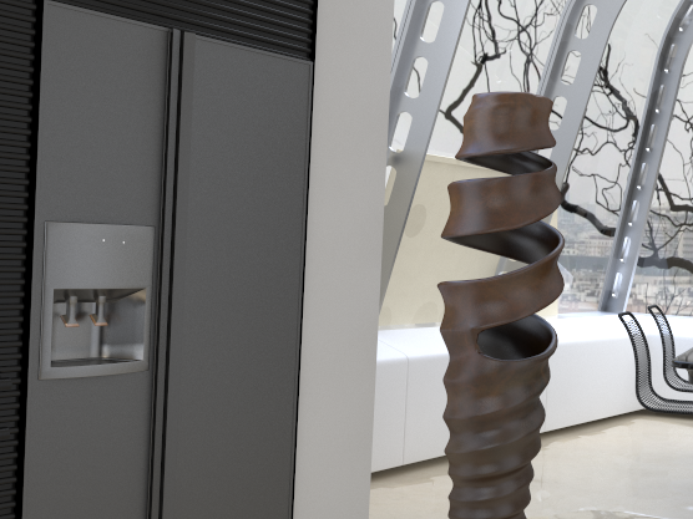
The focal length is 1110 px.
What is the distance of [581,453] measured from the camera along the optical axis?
260 inches

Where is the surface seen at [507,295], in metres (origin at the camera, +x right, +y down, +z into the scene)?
(0.60, 0.13, 4.10)

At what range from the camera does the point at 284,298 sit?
351 cm

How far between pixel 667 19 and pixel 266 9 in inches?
205

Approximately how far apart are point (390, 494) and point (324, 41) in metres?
2.56

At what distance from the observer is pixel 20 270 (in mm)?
2771

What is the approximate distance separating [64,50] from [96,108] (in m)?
0.17

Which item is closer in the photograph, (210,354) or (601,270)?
(210,354)

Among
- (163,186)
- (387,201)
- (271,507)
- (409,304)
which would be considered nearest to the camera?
(163,186)

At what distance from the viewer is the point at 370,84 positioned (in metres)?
3.82

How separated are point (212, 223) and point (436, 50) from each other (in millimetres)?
2755

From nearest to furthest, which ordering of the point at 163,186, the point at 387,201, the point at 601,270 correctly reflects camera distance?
1. the point at 163,186
2. the point at 387,201
3. the point at 601,270

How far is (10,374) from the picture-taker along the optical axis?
9.10ft

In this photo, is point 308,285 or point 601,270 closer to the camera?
point 308,285

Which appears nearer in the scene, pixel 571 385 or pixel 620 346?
pixel 571 385

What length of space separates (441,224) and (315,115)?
9.80 feet

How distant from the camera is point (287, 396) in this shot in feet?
11.6

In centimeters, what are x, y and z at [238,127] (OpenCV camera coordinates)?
(-32, -39, 332)

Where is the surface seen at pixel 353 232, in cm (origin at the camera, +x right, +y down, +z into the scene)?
(2, -9, 379)

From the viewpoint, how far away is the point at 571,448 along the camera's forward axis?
6752 millimetres

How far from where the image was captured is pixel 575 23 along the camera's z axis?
272 inches

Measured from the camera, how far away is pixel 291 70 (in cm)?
348

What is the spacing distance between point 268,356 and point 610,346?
4708 mm
